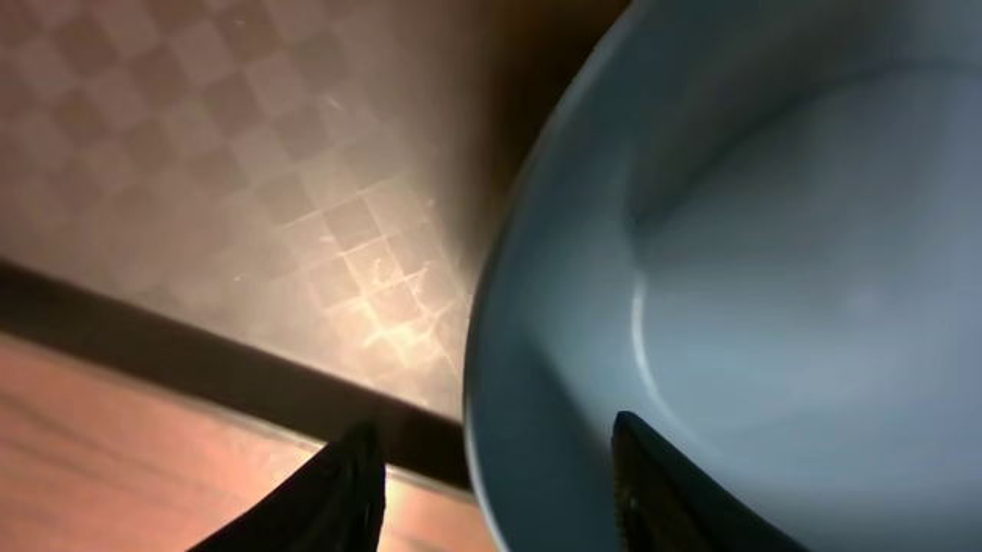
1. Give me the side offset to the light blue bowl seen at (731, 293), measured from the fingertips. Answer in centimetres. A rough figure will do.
right: 7
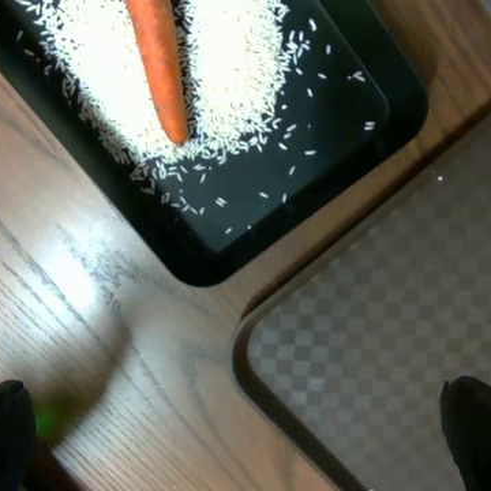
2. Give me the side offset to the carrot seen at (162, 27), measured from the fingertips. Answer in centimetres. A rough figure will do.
left: 4
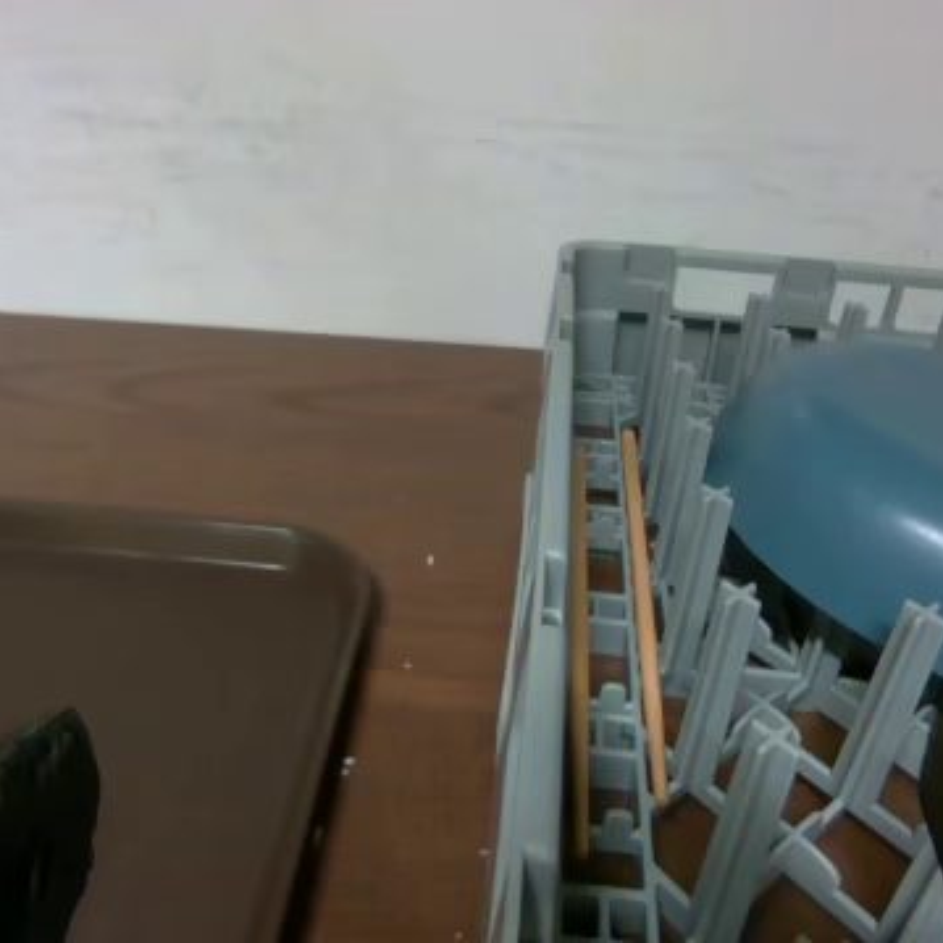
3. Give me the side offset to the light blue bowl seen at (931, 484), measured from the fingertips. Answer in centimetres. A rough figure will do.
right: 14
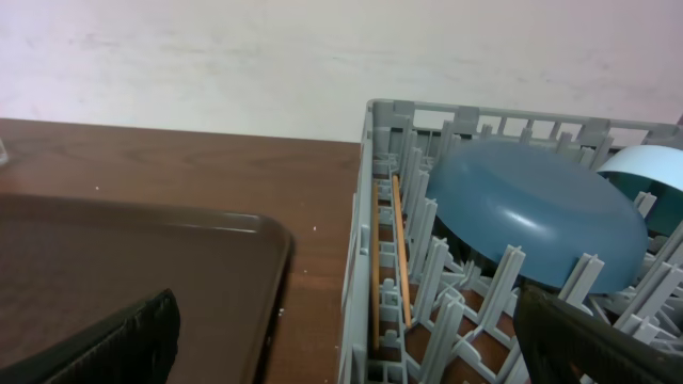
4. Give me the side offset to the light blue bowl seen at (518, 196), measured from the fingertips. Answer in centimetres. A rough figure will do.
right: 14
